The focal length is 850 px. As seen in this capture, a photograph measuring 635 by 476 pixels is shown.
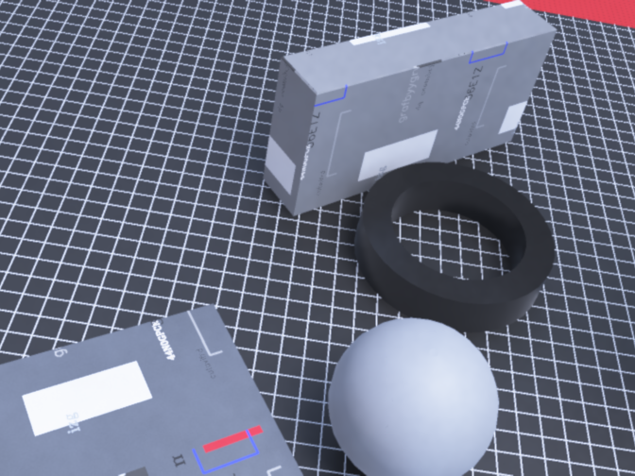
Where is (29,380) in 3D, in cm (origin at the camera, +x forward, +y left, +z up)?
(37.1, 12.6, -6.2)

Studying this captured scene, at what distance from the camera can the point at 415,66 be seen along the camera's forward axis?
45.4 centimetres

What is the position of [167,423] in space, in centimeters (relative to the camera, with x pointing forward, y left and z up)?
(36.7, 6.5, -8.1)

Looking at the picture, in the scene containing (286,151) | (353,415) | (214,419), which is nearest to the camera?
(353,415)

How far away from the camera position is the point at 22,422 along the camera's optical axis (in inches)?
14.04

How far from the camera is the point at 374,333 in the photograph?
1.172ft

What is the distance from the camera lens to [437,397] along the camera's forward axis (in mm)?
331

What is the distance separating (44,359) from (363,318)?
0.524 feet

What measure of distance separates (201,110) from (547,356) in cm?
26.0

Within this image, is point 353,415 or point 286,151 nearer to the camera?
point 353,415

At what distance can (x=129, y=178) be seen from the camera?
0.487 m

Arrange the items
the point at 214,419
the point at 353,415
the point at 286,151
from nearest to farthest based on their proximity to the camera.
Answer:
1. the point at 353,415
2. the point at 214,419
3. the point at 286,151

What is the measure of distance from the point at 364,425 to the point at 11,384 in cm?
15.5

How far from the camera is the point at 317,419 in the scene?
0.396 metres

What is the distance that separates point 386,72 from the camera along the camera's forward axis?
17.56 inches

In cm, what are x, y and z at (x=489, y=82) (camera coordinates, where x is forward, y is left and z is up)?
(50.4, -10.2, 9.2)

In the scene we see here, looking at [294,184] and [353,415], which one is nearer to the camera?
[353,415]

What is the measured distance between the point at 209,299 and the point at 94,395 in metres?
0.085

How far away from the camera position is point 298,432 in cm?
38.9

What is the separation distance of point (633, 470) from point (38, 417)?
0.275m

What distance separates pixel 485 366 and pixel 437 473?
0.048 metres

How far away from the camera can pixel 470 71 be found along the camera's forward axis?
48.5cm
